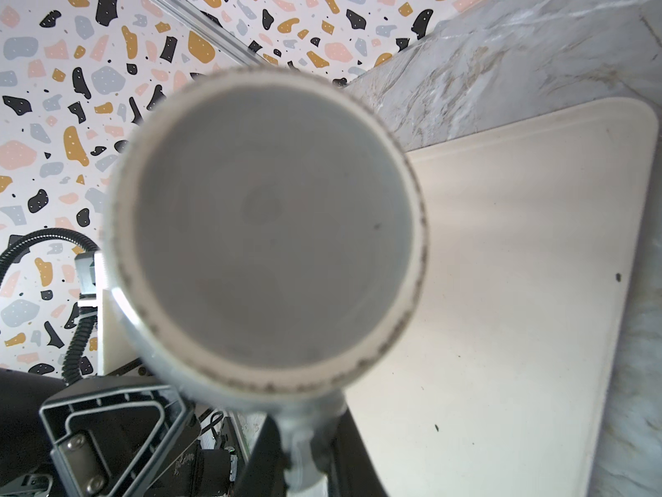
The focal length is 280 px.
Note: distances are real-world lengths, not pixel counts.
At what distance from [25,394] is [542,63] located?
49.7 cm

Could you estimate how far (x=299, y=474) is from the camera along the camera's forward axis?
0.07m

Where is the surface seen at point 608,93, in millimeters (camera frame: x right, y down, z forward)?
(216, -113, 236)

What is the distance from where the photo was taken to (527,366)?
0.22 metres

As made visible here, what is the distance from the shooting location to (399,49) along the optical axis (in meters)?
0.53

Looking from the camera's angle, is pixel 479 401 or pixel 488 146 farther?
pixel 488 146

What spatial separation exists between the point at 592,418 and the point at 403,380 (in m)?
0.14

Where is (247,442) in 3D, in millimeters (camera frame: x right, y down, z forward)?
(-151, 325, 489)

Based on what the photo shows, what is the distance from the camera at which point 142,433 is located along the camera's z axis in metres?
0.14

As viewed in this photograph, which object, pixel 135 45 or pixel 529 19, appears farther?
pixel 135 45

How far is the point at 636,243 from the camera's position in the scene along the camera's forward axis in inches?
7.73

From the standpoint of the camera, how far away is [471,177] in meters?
0.31

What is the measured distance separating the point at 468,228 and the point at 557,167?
80 millimetres

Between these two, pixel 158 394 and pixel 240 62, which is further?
pixel 240 62

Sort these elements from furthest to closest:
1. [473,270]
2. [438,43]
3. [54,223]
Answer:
[54,223] → [438,43] → [473,270]

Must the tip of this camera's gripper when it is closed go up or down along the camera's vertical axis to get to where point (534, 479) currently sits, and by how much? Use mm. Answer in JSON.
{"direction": "down", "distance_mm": 92}

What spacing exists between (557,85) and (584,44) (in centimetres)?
3.4

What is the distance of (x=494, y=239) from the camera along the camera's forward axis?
26.7cm

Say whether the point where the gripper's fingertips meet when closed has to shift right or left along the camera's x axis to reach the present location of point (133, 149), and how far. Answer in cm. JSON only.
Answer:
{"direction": "left", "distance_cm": 2.7}

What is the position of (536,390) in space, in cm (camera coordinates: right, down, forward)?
(14.5, 9.4, 21.1)

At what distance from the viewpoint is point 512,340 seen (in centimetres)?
23.1

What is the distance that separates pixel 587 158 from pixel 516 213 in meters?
0.06

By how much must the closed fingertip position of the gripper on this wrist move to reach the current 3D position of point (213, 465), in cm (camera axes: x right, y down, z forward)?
(-19.5, 29.6, 36.6)

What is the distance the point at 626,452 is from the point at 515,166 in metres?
0.20

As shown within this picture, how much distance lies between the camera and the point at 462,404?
0.24 meters

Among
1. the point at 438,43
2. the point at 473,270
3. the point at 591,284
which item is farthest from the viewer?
the point at 438,43

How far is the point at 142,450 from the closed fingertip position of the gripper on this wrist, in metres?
0.09
